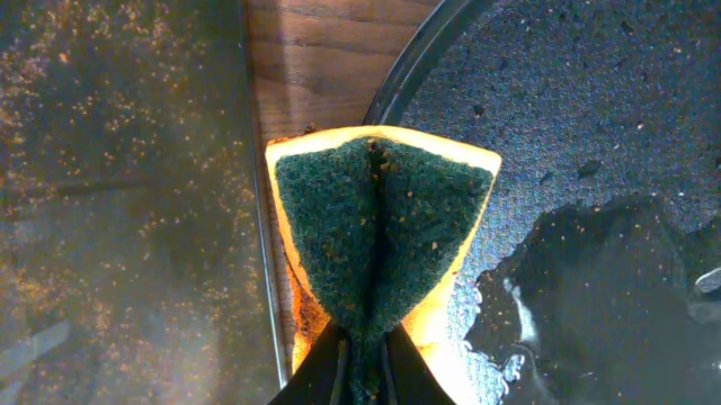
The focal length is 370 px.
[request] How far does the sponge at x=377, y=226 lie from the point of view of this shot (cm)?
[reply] roughly 9.1 cm
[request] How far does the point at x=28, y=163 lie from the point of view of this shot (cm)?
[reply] roughly 16.9 cm
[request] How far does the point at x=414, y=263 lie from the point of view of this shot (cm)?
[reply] roughly 8.6 cm
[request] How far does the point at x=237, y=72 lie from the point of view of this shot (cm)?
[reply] roughly 16.9 cm
